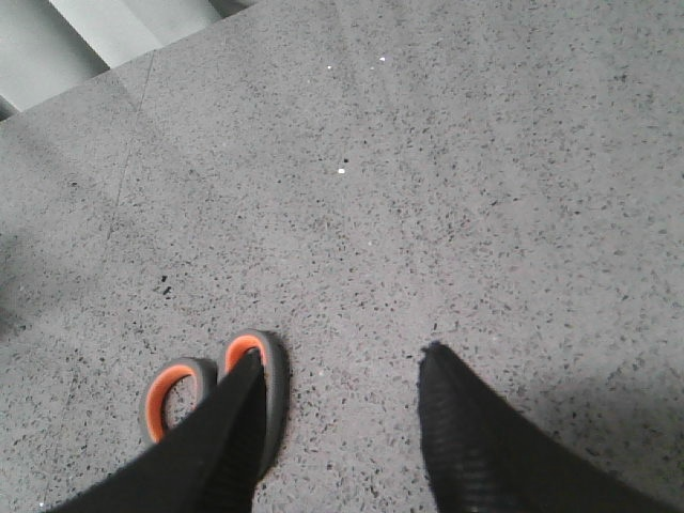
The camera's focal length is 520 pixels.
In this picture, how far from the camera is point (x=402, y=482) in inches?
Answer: 8.0 inches
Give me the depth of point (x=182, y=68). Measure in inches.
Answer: 18.9 inches
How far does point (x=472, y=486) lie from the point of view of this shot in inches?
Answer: 3.1 inches
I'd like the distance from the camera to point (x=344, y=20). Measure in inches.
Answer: 16.6 inches
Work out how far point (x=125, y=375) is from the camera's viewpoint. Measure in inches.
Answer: 11.4 inches
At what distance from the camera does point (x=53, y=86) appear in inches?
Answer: 21.7 inches
